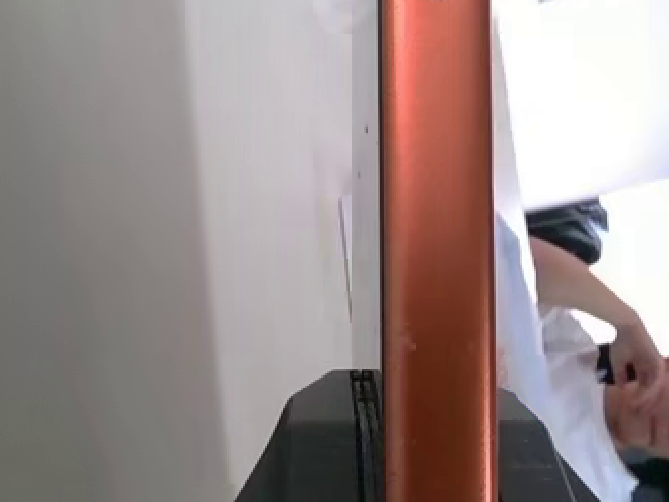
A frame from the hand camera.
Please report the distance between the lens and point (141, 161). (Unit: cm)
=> Approximately 14.7 cm.
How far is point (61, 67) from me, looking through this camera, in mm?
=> Roughly 129 mm from the viewpoint.
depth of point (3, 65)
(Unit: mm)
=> The camera is 115 mm from point (3, 65).
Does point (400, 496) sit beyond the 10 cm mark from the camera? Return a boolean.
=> false
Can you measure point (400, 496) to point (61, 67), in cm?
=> About 9.7 cm, straight-line.
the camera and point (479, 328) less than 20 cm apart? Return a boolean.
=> true
